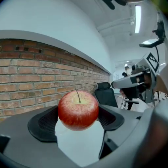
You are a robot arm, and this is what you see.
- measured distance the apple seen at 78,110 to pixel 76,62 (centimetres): 63
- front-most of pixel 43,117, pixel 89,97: pixel 43,117
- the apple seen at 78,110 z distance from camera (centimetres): 6
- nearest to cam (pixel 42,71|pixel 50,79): pixel 42,71
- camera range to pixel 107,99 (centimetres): 90
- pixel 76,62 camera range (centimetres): 60
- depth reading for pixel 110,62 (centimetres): 224
